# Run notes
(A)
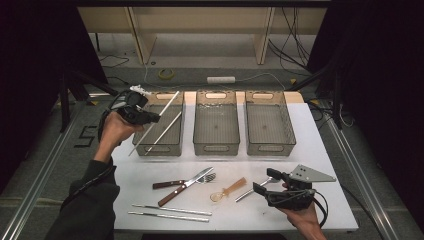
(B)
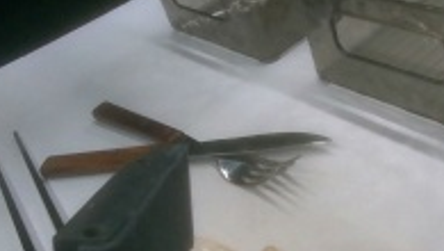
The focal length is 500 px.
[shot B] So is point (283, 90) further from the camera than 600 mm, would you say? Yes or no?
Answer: no
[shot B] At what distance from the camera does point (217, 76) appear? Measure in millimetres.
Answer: 403 mm
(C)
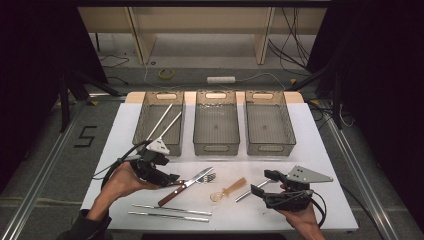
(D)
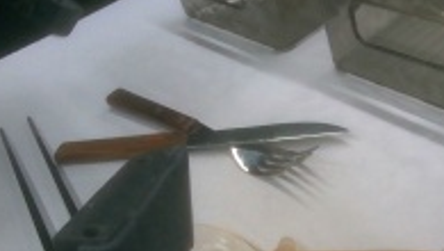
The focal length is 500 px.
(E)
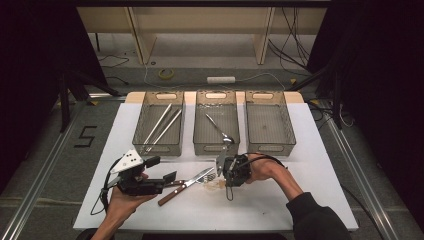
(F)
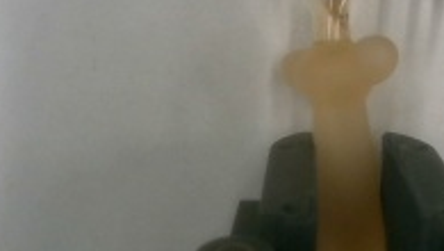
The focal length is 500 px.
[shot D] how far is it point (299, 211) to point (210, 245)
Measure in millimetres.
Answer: 49 mm
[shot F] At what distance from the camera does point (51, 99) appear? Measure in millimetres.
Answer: 116 mm
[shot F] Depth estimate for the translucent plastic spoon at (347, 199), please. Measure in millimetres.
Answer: 86 mm
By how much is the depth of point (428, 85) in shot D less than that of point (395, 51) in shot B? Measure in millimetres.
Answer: 42 mm
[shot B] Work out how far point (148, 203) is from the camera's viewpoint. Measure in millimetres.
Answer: 78 mm
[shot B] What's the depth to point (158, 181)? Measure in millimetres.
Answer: 84 mm
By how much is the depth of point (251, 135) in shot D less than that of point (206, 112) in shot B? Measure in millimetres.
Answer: 58 mm
